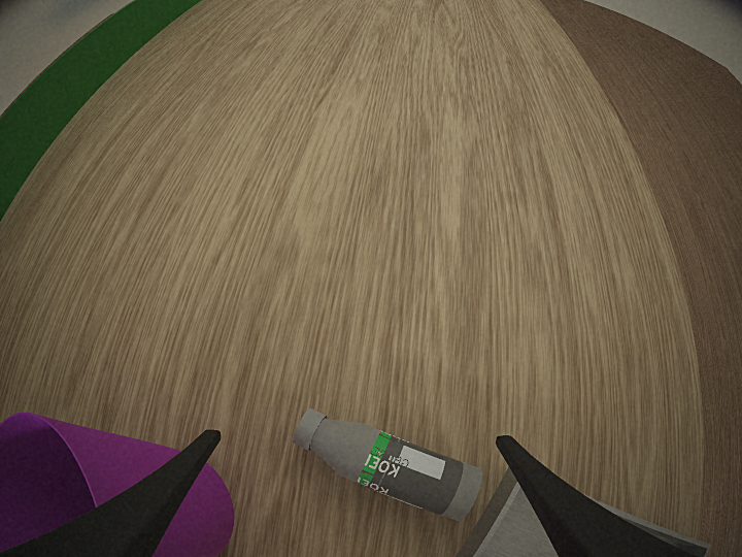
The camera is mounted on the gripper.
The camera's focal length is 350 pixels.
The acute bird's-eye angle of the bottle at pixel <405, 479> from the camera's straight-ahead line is 64 degrees.
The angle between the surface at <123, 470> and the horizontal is 90 degrees.
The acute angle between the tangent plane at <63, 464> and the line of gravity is 2 degrees.
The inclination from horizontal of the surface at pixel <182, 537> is 89 degrees.
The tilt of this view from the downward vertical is 28 degrees.
